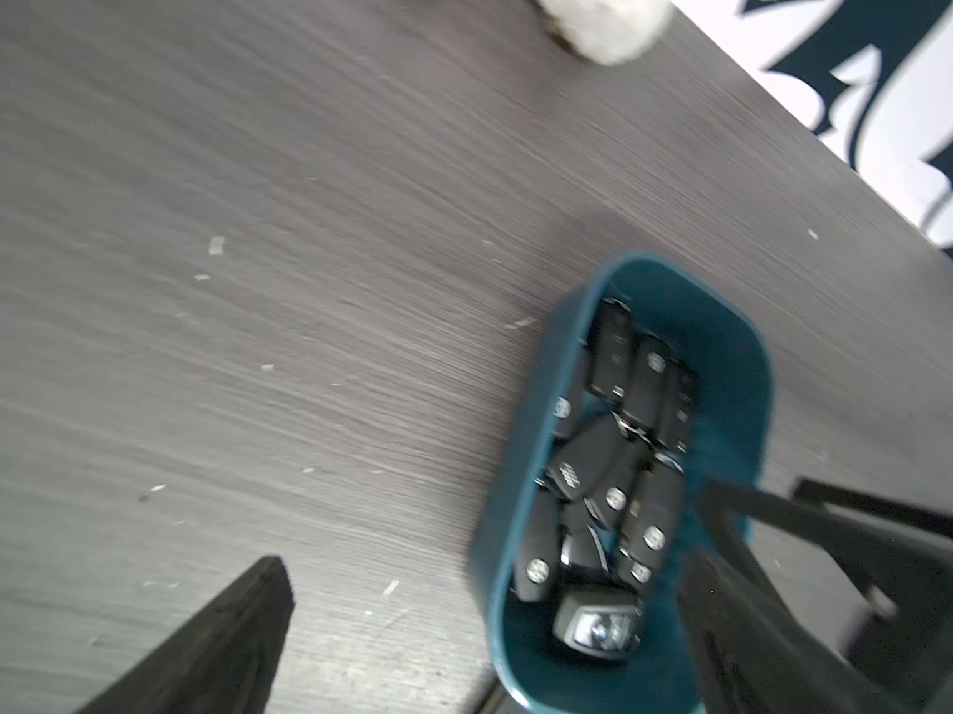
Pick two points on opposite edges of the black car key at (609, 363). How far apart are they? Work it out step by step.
Real size ≈ 6.7 cm
Edges: (607, 398), (615, 300)
Size in the image = sqrt((615 - 607)^2 + (398 - 300)^2) = 98 px
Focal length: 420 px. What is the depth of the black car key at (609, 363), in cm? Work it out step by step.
Distance from the camera = focal length * real size / size in the image = 420 * 6.7 / 98 = 28.7 cm
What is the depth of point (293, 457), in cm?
23.3
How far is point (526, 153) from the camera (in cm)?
31.3
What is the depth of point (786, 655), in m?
0.06
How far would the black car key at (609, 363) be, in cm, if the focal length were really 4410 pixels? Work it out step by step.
Distance from the camera = focal length * real size / size in the image = 4410 * 6.7 / 98 = 301.5 cm
